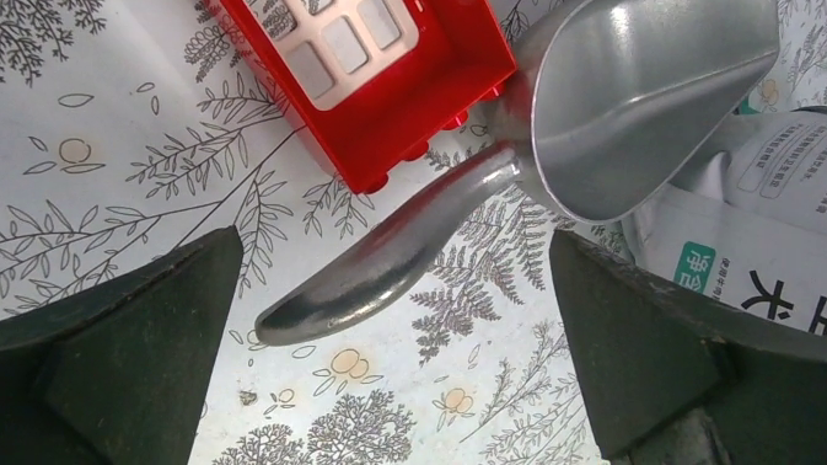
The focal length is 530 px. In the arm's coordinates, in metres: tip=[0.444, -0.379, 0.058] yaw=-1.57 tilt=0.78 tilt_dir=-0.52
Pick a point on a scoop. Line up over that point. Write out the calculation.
Scoop: at (640, 97)
Where the gripper would land: (392, 241)
Offset right in the picture ~ 0.140 m
Offset up in the picture ~ 0.035 m
Picture right, in the arm's axes = (cos(yaw), sin(yaw)) = (cos(-1.57), sin(-1.57)) = (0.001, -1.000)
Picture up, in the arm's axes = (-sin(yaw), cos(yaw)) = (1.000, 0.001)
Move = offset right * picture right + offset up * picture up = 0.140 * (0.001, -1.000) + 0.035 * (1.000, 0.001) = (0.035, -0.140) m
Target = tip + move = (0.444, -0.379) + (0.035, -0.140) = (0.479, -0.519) m
Length of the move = sqrt(0.035**2 + (-0.140)**2) = 0.144 m
Lined up to begin with (within 0.02 m)? 0.144 >= 0.02, so no
